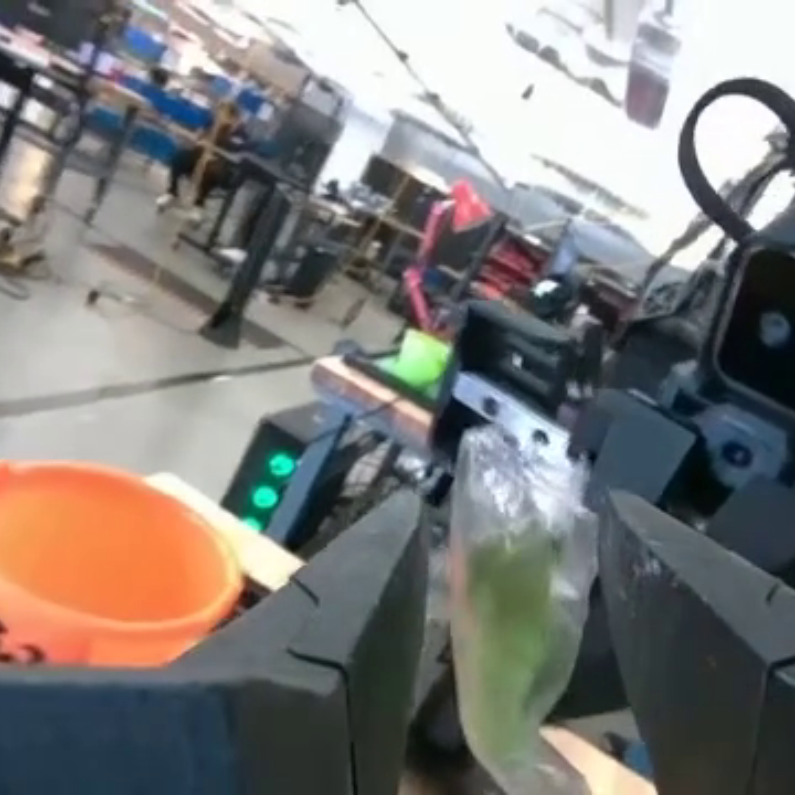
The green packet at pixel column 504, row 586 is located 1.0cm from the end effector's fingertips.
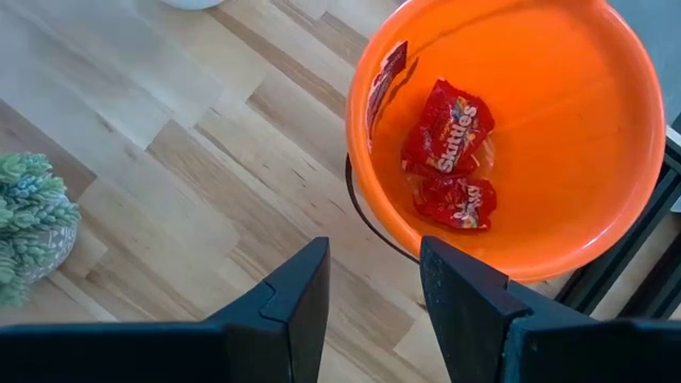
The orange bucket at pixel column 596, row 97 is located 18.7cm from the end effector's fingertips.
